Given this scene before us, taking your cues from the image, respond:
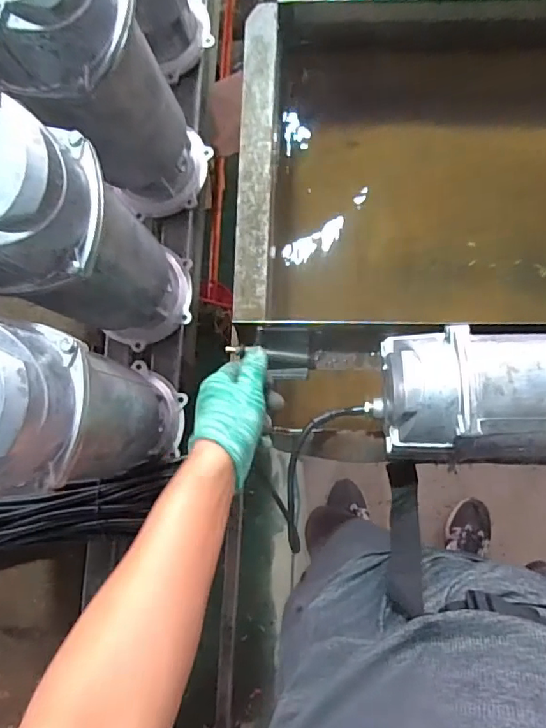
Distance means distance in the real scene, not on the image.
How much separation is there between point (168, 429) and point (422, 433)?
0.294m

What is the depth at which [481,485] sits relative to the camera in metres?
1.297

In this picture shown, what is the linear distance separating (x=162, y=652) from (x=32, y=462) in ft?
0.544

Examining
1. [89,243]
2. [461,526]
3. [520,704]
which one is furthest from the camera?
[461,526]

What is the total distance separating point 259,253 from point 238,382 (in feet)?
0.674

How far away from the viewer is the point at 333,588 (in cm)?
50.8

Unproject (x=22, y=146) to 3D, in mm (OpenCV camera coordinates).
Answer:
(-164, -141, 362)

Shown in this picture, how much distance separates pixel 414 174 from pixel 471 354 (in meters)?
0.447

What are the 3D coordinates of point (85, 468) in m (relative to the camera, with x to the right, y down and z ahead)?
(-0.151, 0.087, 0.418)

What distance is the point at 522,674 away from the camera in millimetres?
282

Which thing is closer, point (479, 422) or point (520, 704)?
point (520, 704)

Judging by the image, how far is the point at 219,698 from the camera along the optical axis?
115.2cm

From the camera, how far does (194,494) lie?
1.420ft

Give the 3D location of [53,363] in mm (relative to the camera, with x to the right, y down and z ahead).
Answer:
(-155, 2, 376)

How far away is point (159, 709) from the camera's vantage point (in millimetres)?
347

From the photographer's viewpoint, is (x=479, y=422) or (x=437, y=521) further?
(x=437, y=521)

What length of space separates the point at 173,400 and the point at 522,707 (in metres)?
0.462

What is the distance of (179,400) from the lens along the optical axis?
2.025ft

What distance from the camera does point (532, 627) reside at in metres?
0.310

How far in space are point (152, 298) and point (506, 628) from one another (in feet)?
1.445

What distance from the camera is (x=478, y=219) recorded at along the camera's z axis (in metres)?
0.791

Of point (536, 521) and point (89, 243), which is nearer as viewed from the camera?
point (89, 243)

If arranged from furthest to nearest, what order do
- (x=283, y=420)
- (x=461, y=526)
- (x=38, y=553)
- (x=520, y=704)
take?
(x=461, y=526) → (x=283, y=420) → (x=38, y=553) → (x=520, y=704)
